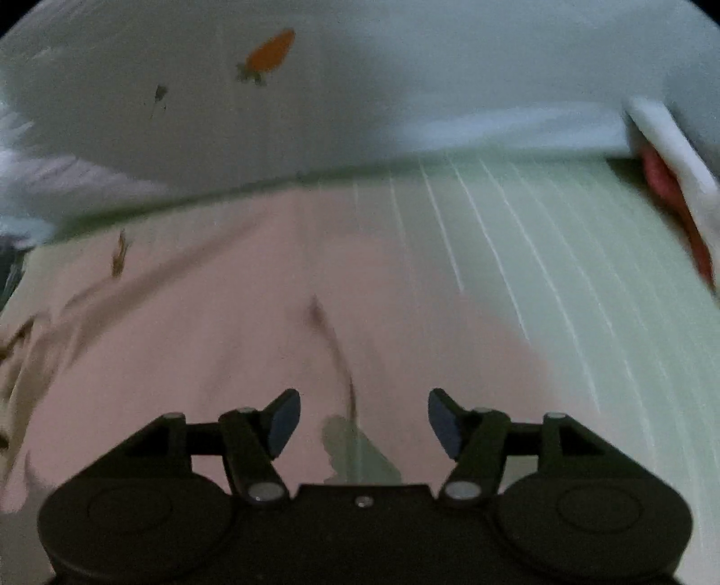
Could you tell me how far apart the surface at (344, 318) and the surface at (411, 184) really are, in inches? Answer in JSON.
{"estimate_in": 7.2}
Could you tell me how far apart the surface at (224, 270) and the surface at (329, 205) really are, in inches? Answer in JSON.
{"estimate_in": 4.8}
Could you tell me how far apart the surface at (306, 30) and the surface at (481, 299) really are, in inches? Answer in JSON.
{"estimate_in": 10.4}
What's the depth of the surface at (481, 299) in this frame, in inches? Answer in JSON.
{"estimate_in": 9.2}
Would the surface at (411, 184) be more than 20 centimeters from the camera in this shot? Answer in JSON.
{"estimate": true}
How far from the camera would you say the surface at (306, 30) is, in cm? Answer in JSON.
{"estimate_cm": 20.3}
